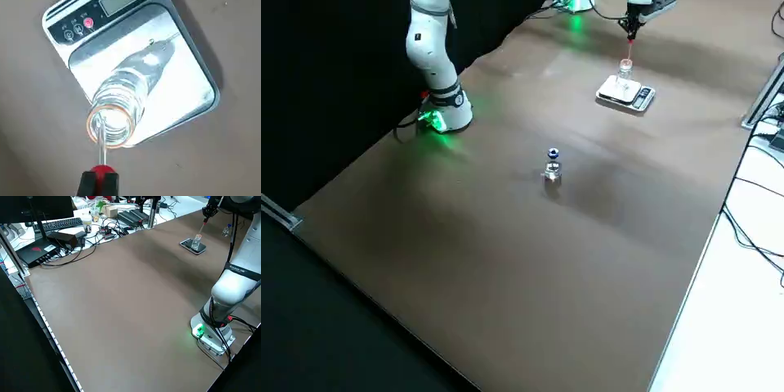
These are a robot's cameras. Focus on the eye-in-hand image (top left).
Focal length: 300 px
Straight-line distance, the dropper at 99,174 to the spot at 159,184: 308 mm.
Straight-line distance, the spot at 41,15 to the spot at 103,15: 86 mm.
Straight-line distance, the spot at 41,47 to the spot at 86,71: 76 mm.
Straight-line distance, the spot at 190,63 to the spot at 170,63: 21 mm.
Of the two, the dropper at 99,174 and the spot at 170,63, the one nearest the camera is the dropper at 99,174.
The estimated depth of the spot at 159,184 from the camera is 436 mm.
The range from the camera to the spot at 86,71 is 352 mm.
